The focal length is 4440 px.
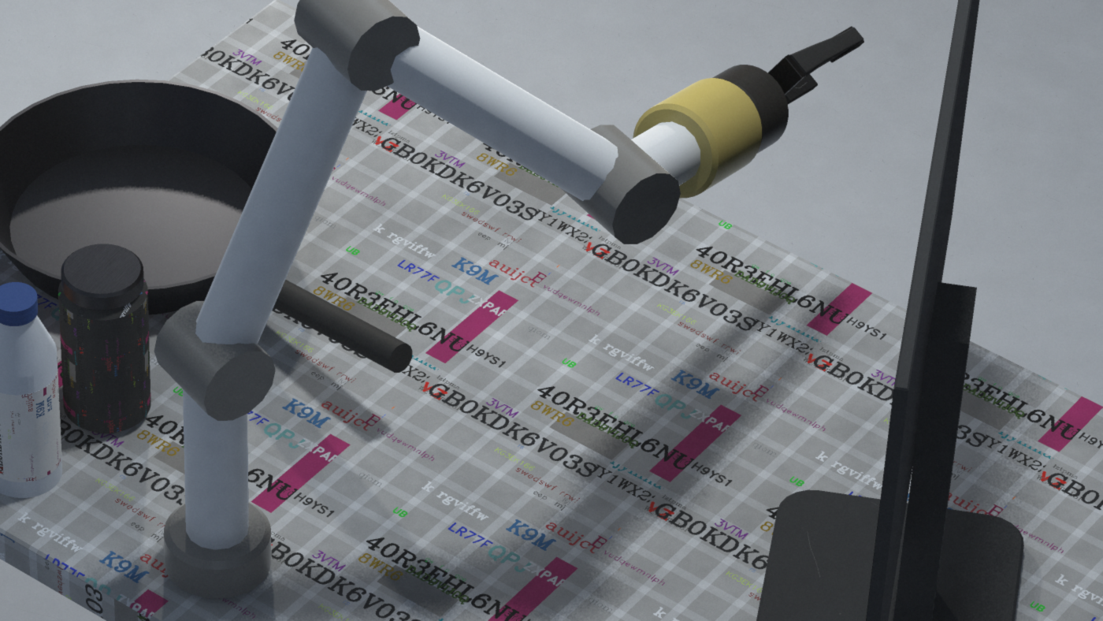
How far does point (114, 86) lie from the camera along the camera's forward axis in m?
3.310

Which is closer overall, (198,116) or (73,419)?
(73,419)

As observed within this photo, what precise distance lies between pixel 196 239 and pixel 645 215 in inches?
19.95

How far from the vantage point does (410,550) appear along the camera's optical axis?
3012mm

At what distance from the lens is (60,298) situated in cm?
302.5

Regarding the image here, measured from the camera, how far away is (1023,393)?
3155 millimetres

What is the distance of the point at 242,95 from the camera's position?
11.075ft

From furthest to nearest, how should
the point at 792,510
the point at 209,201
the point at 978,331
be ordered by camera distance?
the point at 978,331 > the point at 209,201 > the point at 792,510

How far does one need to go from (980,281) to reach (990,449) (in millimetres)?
1152

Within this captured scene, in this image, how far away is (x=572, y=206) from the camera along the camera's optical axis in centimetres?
329.2

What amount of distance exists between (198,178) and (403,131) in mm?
166

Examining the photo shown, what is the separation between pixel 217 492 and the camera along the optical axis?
2922 millimetres

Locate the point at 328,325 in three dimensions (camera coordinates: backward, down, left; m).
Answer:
(-3.094, 0.011, 0.156)

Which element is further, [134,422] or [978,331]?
[978,331]

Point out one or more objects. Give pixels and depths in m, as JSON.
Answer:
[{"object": "bottle", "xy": [27, 397], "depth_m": 2.976}]

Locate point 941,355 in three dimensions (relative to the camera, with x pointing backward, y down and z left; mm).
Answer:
(-2779, 28, -244)

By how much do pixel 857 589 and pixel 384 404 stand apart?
37.1cm

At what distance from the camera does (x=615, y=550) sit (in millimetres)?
3020
